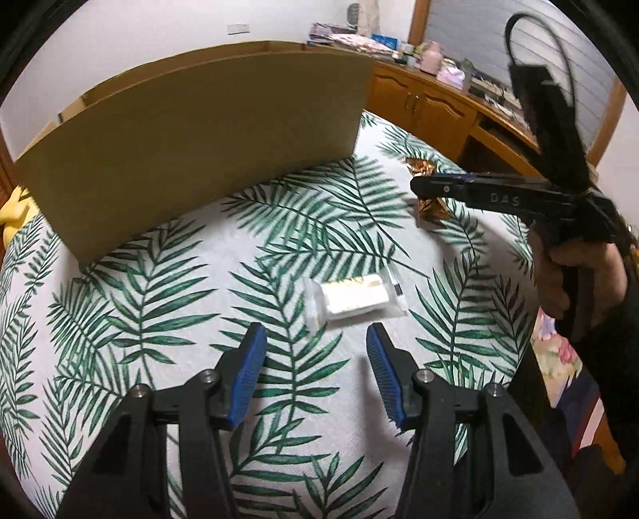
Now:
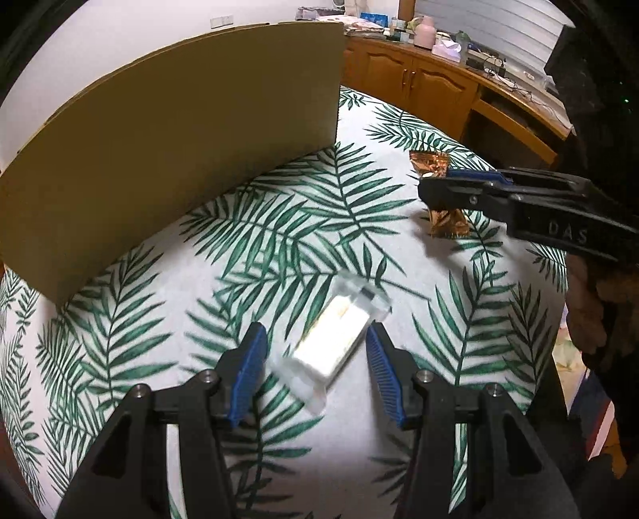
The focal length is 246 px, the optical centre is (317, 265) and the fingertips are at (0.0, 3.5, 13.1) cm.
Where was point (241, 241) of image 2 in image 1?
[279, 221]
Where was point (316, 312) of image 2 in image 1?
[342, 277]
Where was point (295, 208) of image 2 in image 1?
[323, 201]
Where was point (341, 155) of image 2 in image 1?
[358, 165]
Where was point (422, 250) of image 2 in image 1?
[422, 242]
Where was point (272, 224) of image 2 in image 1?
[305, 211]
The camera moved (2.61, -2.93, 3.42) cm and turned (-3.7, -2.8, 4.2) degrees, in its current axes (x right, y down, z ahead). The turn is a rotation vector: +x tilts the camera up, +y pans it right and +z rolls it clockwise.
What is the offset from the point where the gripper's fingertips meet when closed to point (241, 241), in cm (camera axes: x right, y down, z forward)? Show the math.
Match in image 1: (279, 221)
Lens distortion: small
With the camera's turn undone = (279, 221) rotated by (3.7, 2.8, -4.2) degrees = (287, 207)
Parallax in x = 287 - 241 = 46 px
Pixels from centre = 287 - 317 = -30 px
Depth = (focal length × move right - pixels from centre × move ahead) / parallax = (246 × 2.61 - (-30) × 3.42) / 46 = (642.06 - (-102.6)) / 46 = 744.66 / 46 = 16.2 cm
Right of the camera ≈ -5.2 cm
Down from the camera ≈ -1.6 cm
From the fingertips = (right, down, depth) - fingertips = (-5.2, -1.6, 16.2) - (0.0, 3.5, 13.1) = (-5.2, -5.1, 3.1) cm
Between the fingers? no
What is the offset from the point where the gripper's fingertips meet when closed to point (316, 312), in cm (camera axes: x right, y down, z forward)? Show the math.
Match in image 1: (342, 277)
Lens distortion: small
With the camera's turn undone = (342, 277) rotated by (3.7, 2.8, -4.2) degrees = (354, 259)
Parallax in y = 259 - 312 = -53 px
Pixels from centre = 259 - 265 = -6 px
Depth = (focal length × move down - pixels from centre × move ahead) / parallax = (246 × (-2.93) - (-6) × 3.42) / (-53) = (-720.78 - (-20.52)) / (-53) = -700.26 / (-53) = 13.2 cm
Right of the camera = (x - centre x) × depth / focal length = (316 - 317) × 13.2 / 246 = -0.1 cm
Down from the camera = (y - centre y) × depth / focal length = (312 - 265) × 13.2 / 246 = 2.5 cm
From the fingertips = (right, down, depth) - fingertips = (-0.1, 2.5, 13.2) - (0.0, 3.5, 13.1) = (-0.1, -1.0, 0.1) cm
Between the fingers? yes
